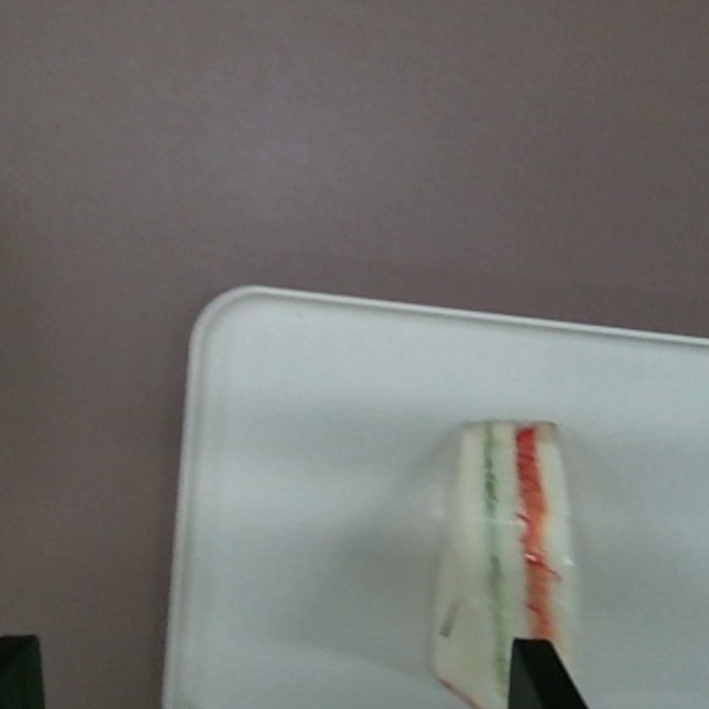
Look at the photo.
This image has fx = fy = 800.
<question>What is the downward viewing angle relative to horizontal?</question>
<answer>Around 84°.</answer>
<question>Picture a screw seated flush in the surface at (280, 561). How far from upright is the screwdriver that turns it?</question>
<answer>Around 0°.</answer>
